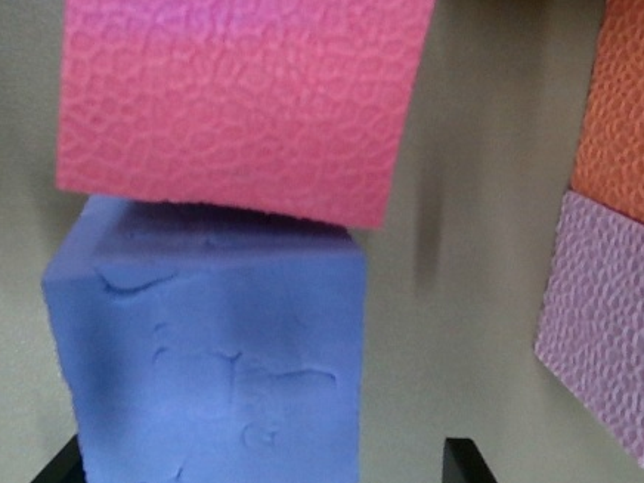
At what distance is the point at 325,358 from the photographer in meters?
0.111

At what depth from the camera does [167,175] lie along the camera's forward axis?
0.323 feet

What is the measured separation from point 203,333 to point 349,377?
3.0cm

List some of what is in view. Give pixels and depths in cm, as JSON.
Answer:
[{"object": "red block", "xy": [250, 46], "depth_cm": 9.4}, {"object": "purple block", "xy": [219, 350], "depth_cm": 10.7}]

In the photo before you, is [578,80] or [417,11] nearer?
[417,11]

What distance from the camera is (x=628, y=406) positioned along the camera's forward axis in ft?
0.496

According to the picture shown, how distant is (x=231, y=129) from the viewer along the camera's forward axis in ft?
0.321

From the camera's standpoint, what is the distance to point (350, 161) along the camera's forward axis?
4.07 inches

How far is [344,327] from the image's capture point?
0.110 metres

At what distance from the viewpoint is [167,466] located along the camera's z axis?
114mm

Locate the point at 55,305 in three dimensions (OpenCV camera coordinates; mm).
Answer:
(-46, 11, 98)

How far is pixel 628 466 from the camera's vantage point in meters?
0.230

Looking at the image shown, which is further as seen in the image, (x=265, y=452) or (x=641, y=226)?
(x=641, y=226)

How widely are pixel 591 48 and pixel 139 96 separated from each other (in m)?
0.132

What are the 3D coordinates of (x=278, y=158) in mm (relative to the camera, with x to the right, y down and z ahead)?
(-8, -15, 101)

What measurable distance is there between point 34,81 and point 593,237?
0.157m

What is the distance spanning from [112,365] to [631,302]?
12.7 centimetres

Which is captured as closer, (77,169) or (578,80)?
(77,169)
